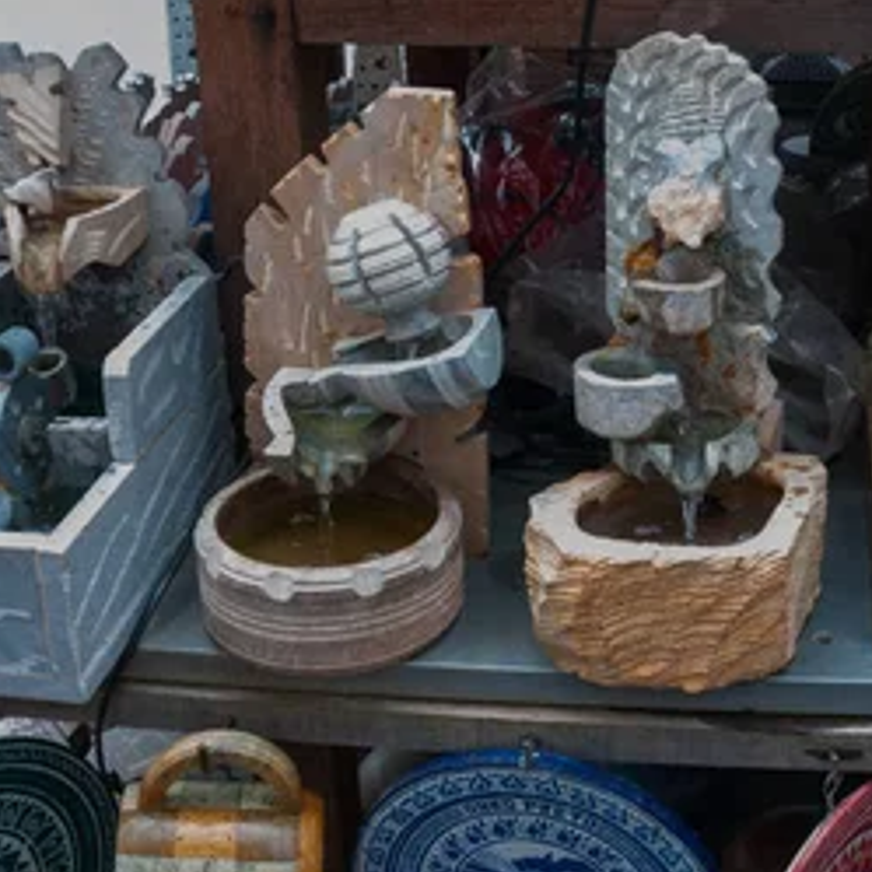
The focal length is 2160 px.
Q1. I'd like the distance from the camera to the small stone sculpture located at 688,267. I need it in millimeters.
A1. About 1146 mm

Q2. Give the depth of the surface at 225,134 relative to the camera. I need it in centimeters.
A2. About 129.2 cm

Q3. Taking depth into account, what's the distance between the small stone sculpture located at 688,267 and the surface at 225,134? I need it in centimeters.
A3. About 32.1 cm

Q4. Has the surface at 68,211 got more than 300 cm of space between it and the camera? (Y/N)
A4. N

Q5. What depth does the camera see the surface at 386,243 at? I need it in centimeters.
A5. About 112.7 cm

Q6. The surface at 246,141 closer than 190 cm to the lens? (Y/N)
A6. Y

